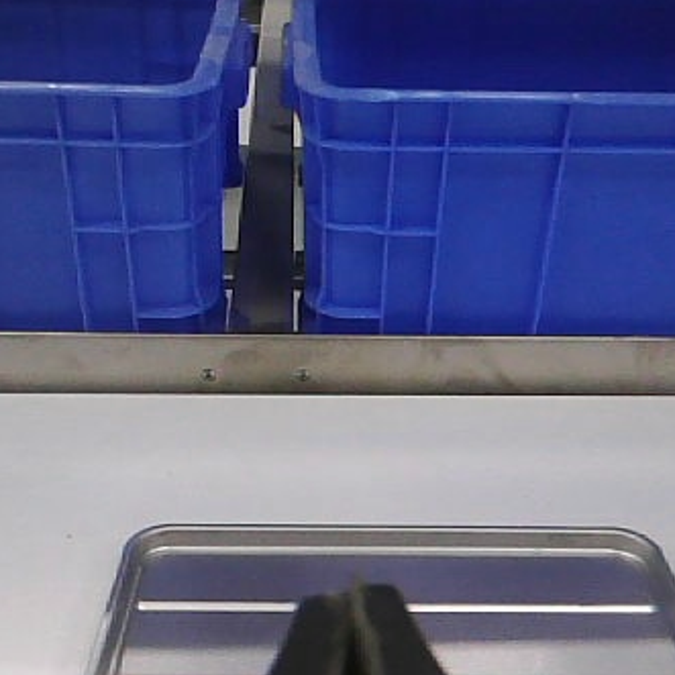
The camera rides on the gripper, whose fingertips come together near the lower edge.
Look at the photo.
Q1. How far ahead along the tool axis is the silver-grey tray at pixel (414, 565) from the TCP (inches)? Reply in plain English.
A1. Moving straight along its axis, the tool tip reaches the level of the silver-grey tray at pixel (414, 565) after 11.5 inches.

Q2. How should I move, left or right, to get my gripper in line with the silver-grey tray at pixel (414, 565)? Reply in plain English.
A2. To bring the tool in line with the silver-grey tray at pixel (414, 565), nudge it right.

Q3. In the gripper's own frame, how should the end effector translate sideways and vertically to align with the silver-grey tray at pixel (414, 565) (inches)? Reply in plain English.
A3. Aligning the claw with the silver-grey tray at pixel (414, 565) in the tool frame takes 1.2 inches right and 6.2 inches down.

